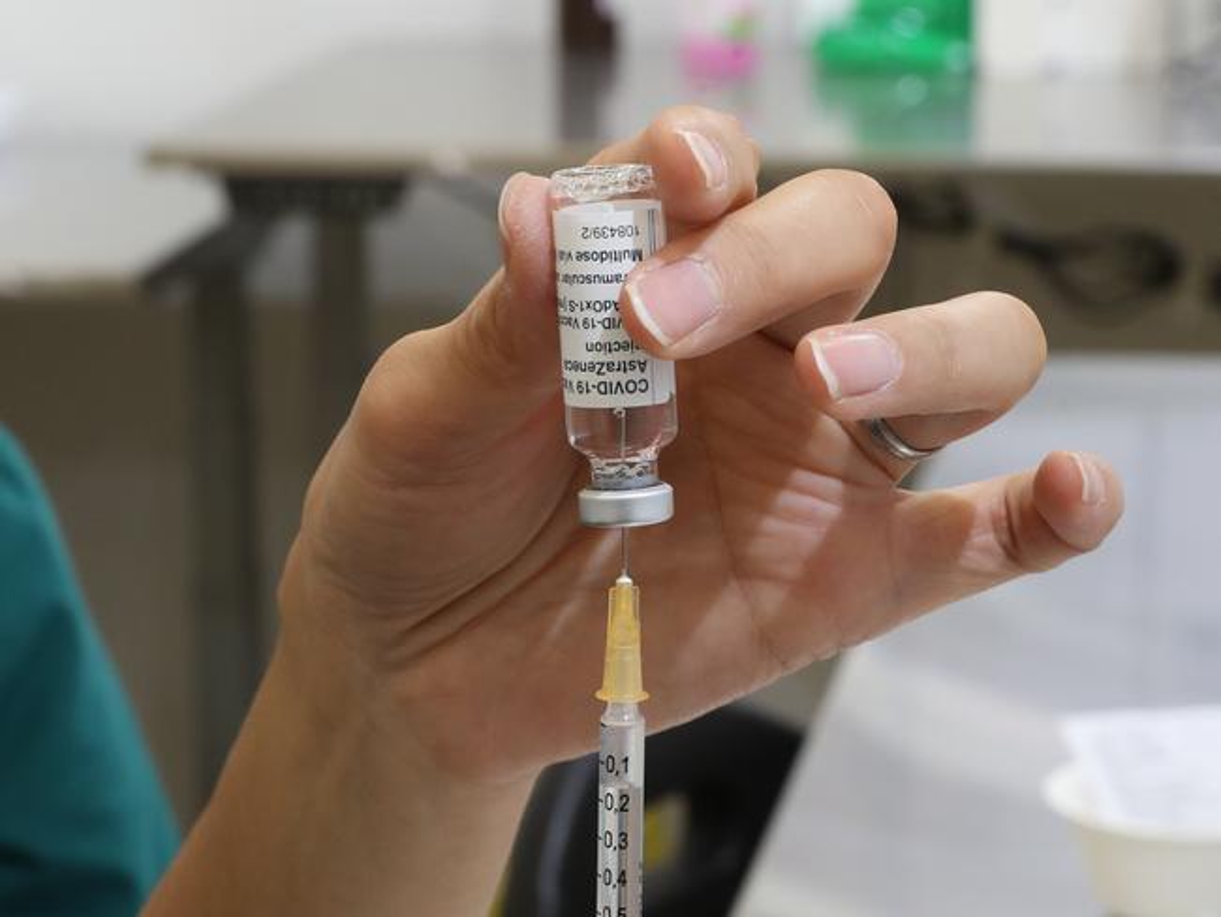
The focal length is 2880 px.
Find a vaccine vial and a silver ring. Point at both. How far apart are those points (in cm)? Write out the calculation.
Vaccine vial: at (603, 350), depth ~ 40.7 cm
Silver ring: at (895, 442), depth ~ 47.0 cm
Gap in the image plane ~ 4.9 cm
Depth gap = 47.0 - 40.7 = 6.3 cm
Straight-line distance = sqrt(gap in the image plane**2 + depth gap**2) = sqrt(4.9**2 + 6.3**2) = 8.0 cm
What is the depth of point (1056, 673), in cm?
69.5
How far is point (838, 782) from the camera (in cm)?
62.9
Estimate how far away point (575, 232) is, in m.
0.406
